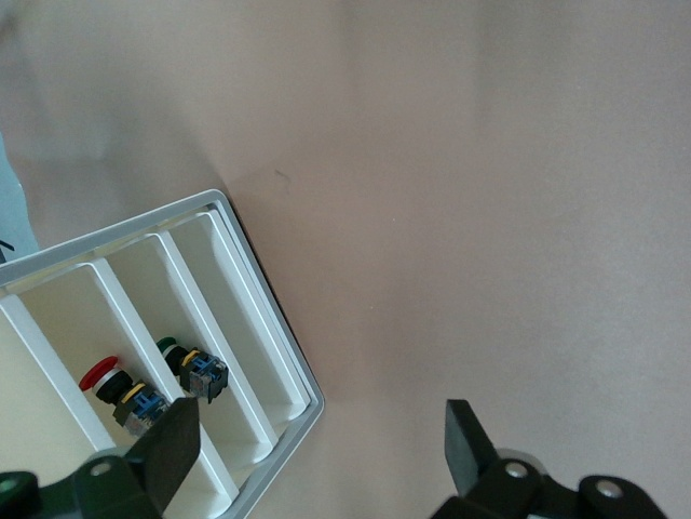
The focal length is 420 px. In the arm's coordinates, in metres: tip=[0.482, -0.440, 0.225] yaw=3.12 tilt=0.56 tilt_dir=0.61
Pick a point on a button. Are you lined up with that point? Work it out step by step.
Button: pixel (104, 375)
Going straight down, the gripper lands at: (457, 238)
Offset right in the image ≈ -0.264 m
Offset up in the image ≈ -0.110 m
Image right, in the arm's axes = (cos(yaw), sin(yaw)) = (cos(3.12), sin(3.12)) = (-1.000, 0.022)
Image up, in the arm's axes = (-sin(yaw), cos(yaw)) = (-0.022, -1.000)
Move = offset right × image right + offset up × image up = -0.264 × (-1.000, 0.022) + (-0.110) × (-0.022, -1.000) = (0.266, 0.104) m
New position = tip + move = (0.482, -0.440) + (0.266, 0.104) = (0.748, -0.336) m
Distance to move = √(0.266² + 0.104²) = 0.286 m
Lined up (within 0.02 m)? 0.286 ≥ 0.02, so no
